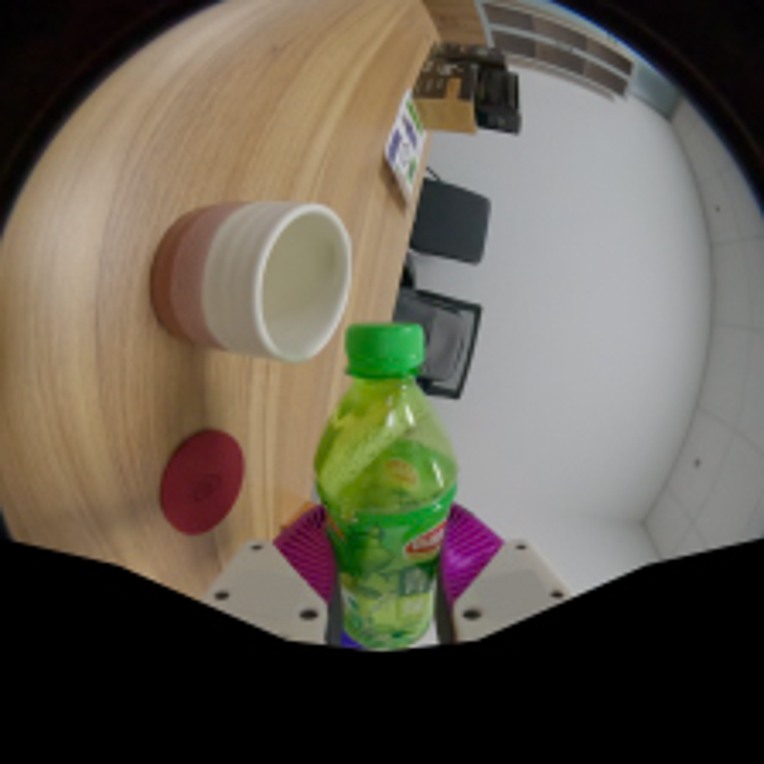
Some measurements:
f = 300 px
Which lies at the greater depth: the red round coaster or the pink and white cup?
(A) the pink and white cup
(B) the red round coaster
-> B
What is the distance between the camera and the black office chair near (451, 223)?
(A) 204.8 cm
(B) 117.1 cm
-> B
